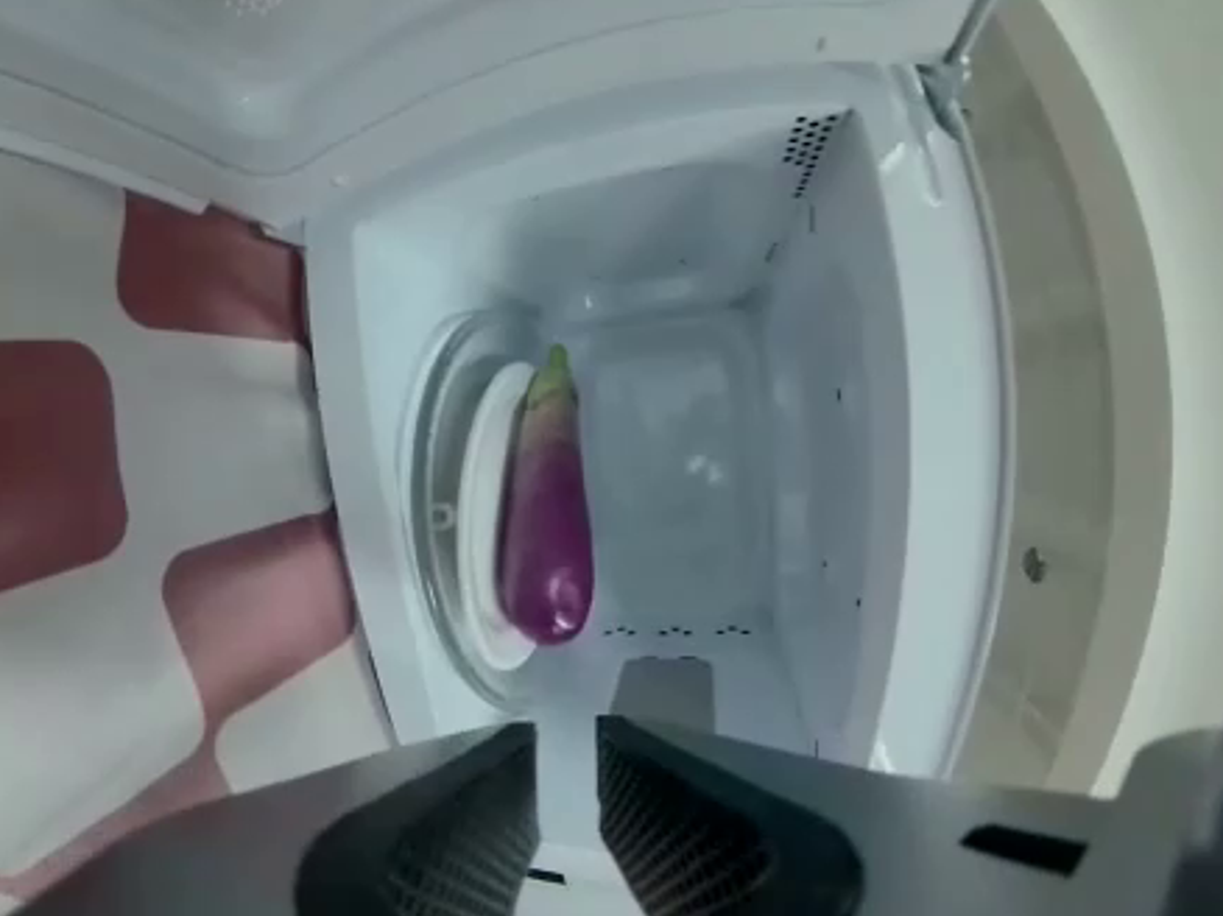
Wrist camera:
Query: Hey, how wide's the eggplant? (Unit: centimeters)
Result: It's about 4.0 cm across.
Query: If I'm looking through this camera, how far away is the eggplant? (Unit: centimeters)
Result: The depth is 20.3 cm.
